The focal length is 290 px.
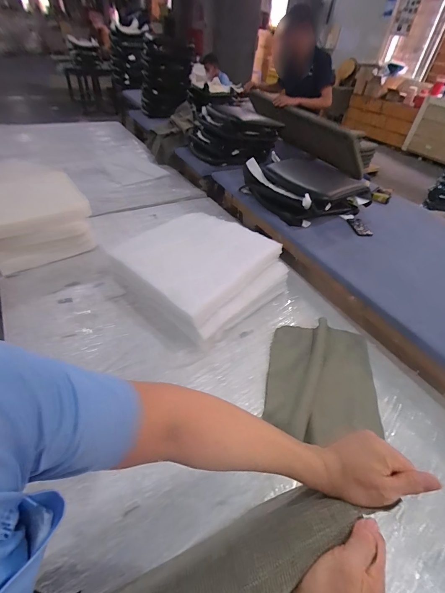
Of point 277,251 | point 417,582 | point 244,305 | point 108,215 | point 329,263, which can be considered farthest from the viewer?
point 108,215

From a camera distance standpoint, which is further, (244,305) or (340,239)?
(340,239)

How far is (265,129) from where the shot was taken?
1839 mm

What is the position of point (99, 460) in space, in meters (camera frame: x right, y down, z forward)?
(-0.122, 0.163, 0.286)

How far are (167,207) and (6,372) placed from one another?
1659 mm

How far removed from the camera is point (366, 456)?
369 millimetres

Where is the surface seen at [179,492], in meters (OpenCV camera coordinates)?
(-0.103, 0.474, 0.698)

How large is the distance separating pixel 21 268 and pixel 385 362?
147.1 centimetres

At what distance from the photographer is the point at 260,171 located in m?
1.476

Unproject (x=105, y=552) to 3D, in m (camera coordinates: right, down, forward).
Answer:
(-0.247, 0.542, 0.612)

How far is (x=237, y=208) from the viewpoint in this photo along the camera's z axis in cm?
179.6

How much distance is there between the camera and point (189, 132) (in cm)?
200.1

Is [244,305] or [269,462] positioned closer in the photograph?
[269,462]

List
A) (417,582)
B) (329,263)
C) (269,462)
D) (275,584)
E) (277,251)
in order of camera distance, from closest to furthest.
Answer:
(275,584) < (269,462) < (417,582) < (277,251) < (329,263)

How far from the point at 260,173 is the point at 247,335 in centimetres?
88.1

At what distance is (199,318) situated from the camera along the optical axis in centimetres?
97.5

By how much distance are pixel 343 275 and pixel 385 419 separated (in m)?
0.643

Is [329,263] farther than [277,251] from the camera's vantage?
Yes

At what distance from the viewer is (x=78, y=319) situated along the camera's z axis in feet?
3.517

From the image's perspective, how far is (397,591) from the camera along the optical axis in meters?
0.596

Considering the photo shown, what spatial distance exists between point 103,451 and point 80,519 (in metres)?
0.542

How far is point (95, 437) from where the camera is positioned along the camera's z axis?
0.284 m

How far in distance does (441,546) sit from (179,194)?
192.5 cm
